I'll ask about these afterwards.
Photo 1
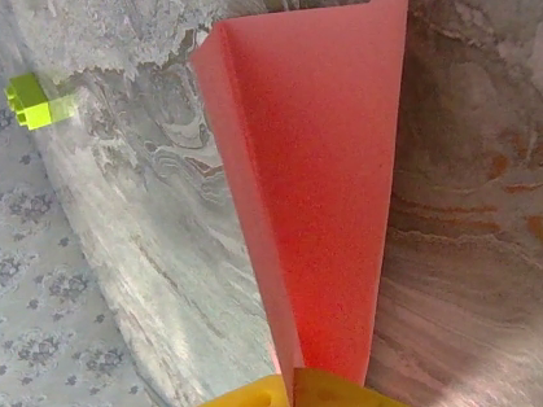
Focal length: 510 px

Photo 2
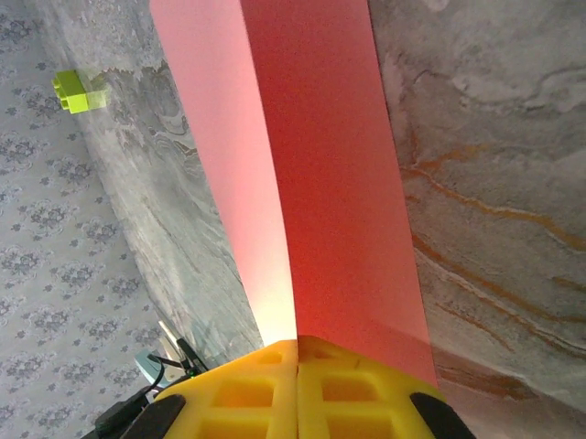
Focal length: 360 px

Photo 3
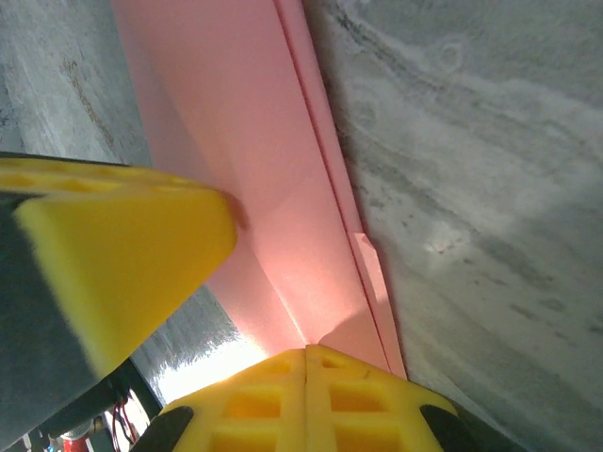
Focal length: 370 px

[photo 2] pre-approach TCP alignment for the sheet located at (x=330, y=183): right by 0.3 inches; up by 1.7 inches
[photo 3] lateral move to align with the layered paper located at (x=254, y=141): left by 0.5 inches
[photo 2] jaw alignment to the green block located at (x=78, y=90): left by 9.2 inches; up by 1.4 inches
